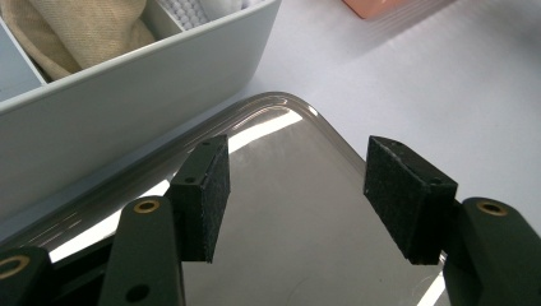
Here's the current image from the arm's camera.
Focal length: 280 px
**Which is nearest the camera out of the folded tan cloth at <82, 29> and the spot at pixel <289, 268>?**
the folded tan cloth at <82, 29>

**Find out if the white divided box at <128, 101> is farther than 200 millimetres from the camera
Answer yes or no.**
No.

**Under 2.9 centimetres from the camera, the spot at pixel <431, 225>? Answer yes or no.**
No.

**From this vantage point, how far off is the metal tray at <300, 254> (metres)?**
About 0.152 metres.

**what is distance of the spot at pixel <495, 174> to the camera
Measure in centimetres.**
It's 21.5 centimetres away.

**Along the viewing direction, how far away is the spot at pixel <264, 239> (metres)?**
It's 0.151 metres away.

